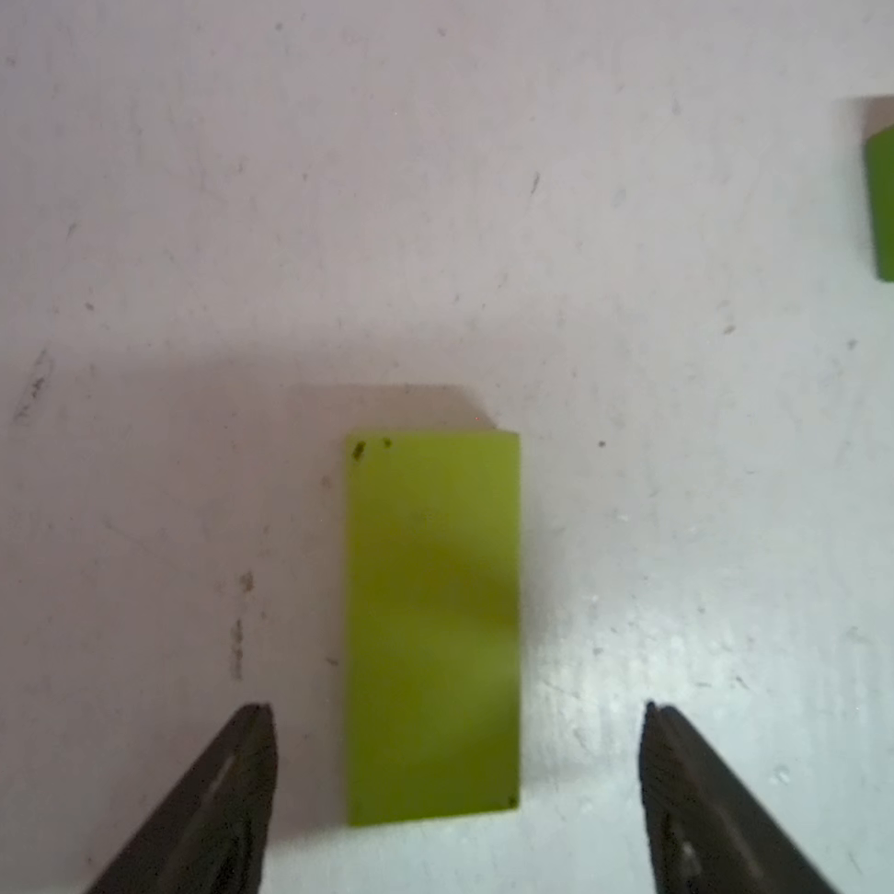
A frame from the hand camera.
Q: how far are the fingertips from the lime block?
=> About 0.7 inches.
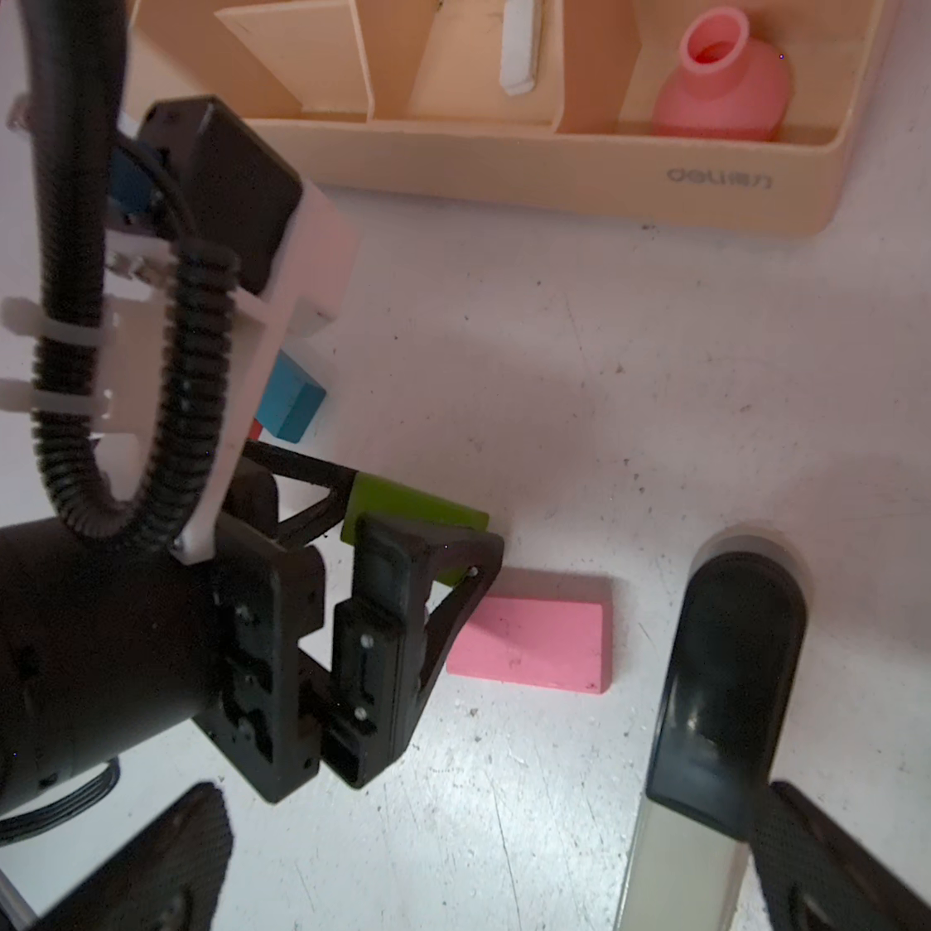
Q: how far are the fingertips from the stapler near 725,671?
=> About 2.6 inches.
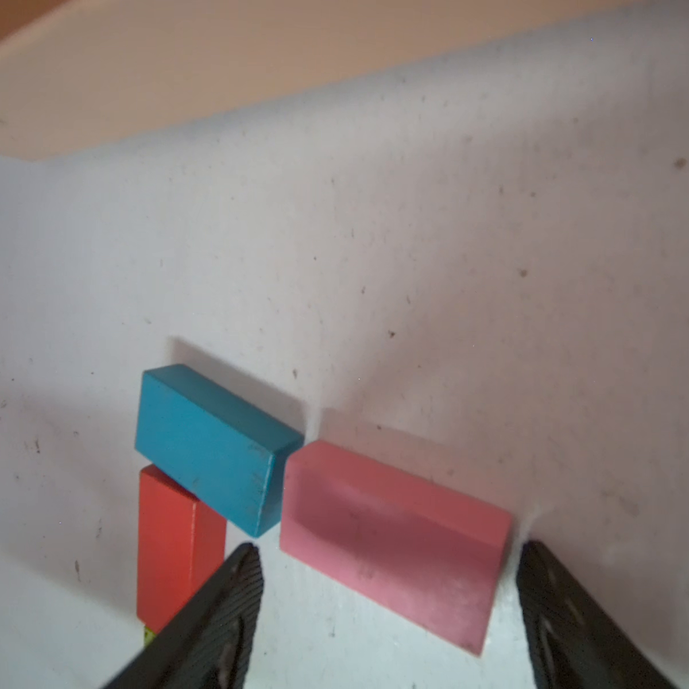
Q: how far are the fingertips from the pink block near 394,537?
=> About 0.2 inches.
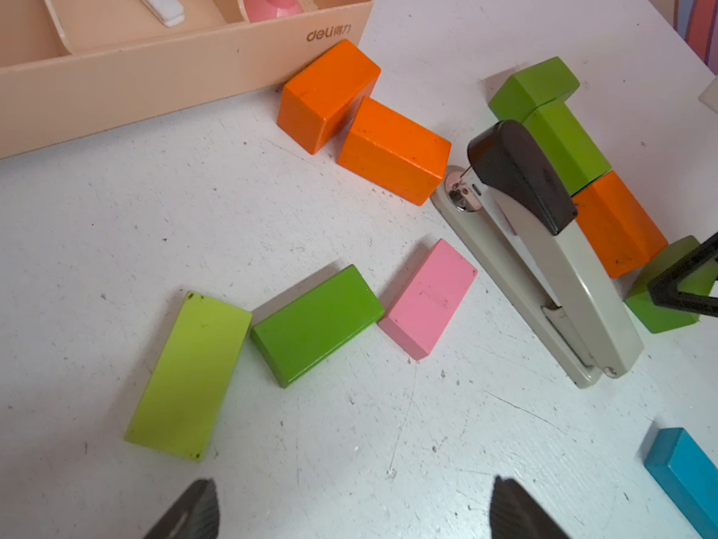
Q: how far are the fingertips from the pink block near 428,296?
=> About 5.1 inches.
